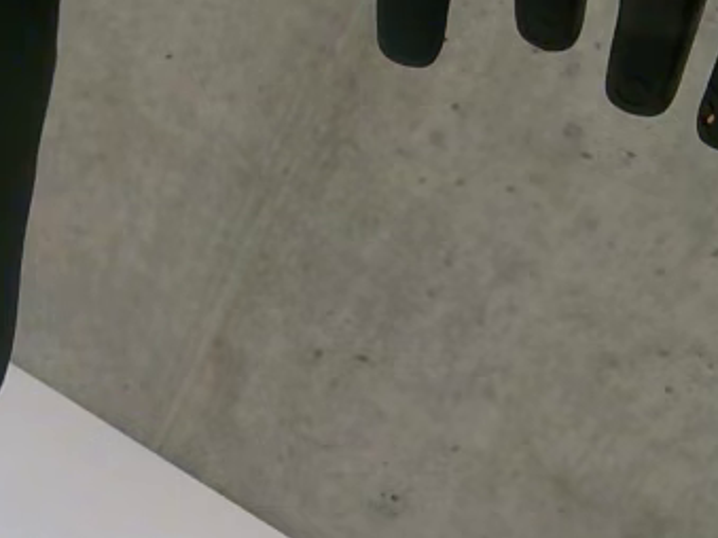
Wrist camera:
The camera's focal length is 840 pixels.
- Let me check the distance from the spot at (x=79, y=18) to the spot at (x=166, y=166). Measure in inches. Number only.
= 6.2
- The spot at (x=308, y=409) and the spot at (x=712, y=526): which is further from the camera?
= spot at (x=308, y=409)
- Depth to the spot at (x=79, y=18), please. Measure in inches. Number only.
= 30.2
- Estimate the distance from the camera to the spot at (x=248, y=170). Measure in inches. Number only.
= 28.2
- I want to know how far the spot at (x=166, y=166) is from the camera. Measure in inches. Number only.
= 29.2
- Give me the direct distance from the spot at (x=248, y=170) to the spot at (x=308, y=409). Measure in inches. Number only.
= 8.2
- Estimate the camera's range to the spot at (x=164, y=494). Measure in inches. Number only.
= 26.5
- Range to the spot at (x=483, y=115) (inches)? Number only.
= 25.9
